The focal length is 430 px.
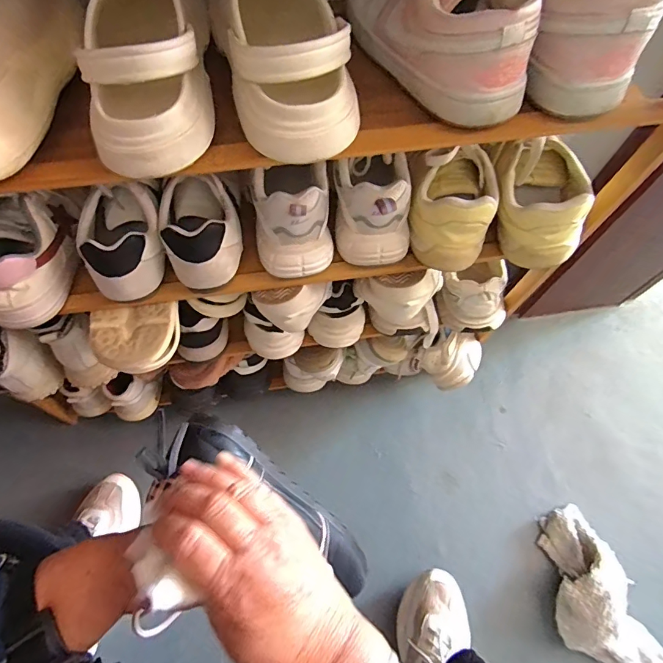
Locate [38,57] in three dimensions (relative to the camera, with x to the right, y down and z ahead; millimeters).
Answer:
(-232, -217, 301)

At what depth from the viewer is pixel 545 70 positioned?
331 mm

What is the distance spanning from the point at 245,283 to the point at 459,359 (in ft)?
1.414

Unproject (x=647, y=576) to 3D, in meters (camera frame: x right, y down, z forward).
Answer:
(0.510, 0.395, 0.788)

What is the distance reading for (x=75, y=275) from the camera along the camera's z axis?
481 millimetres

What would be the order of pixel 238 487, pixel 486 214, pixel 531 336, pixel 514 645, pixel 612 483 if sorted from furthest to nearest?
pixel 531 336 → pixel 612 483 → pixel 514 645 → pixel 486 214 → pixel 238 487

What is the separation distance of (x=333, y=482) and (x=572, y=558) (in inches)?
15.50

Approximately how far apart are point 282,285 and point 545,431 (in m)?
0.656

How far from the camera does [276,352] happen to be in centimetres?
64.3

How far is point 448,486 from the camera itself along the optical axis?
80.6 cm

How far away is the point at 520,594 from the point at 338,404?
1.360 ft

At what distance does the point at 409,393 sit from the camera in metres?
0.861

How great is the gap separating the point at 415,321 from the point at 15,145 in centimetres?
53.1

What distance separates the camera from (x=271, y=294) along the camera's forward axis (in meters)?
0.507

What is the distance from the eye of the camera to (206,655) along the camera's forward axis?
685mm

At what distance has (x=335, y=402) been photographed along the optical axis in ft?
2.810

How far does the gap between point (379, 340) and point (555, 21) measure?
19.28 inches

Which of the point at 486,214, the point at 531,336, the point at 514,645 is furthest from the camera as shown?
the point at 531,336

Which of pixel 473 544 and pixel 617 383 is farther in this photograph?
pixel 617 383

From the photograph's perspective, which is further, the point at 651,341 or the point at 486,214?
the point at 651,341

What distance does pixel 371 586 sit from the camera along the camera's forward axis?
0.748 meters

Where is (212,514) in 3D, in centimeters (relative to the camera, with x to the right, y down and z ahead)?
(-7.4, 11.1, 26.6)

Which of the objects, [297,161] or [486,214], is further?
[486,214]
